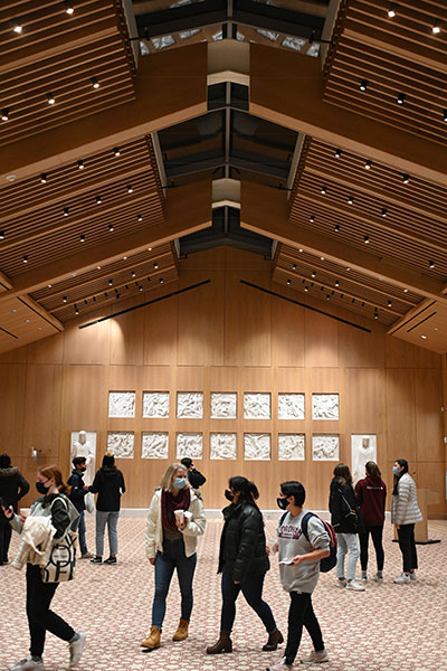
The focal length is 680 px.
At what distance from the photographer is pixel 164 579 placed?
5.70 metres

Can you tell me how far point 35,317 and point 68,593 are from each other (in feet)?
34.4

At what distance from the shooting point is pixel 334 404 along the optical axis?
19375 millimetres

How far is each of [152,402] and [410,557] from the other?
11399 mm

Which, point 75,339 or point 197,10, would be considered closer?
point 197,10

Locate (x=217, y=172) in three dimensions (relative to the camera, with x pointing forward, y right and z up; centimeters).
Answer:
(1619, -15, 387)

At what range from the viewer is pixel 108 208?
1351cm

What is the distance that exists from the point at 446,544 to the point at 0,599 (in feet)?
29.1

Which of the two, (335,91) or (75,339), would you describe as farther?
(75,339)

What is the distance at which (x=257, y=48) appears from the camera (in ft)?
33.4

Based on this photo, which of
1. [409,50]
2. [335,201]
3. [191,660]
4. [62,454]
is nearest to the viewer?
[191,660]

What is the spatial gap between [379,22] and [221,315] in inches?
497

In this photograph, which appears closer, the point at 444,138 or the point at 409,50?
the point at 409,50

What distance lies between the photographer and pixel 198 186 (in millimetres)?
15680

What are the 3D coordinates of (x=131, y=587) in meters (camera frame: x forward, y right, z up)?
(8.44, -1.15, -3.13)

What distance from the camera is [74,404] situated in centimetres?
1939

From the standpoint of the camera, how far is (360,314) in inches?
776

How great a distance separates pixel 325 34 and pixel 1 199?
5.69m

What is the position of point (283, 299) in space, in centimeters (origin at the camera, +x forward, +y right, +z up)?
(1989, 175, 106)

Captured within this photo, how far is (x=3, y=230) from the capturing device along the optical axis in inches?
492

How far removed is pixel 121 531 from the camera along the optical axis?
14.7m

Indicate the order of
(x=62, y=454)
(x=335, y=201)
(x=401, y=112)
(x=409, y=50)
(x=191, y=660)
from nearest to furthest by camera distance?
(x=191, y=660)
(x=409, y=50)
(x=401, y=112)
(x=335, y=201)
(x=62, y=454)

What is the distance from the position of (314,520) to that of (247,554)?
2.17ft
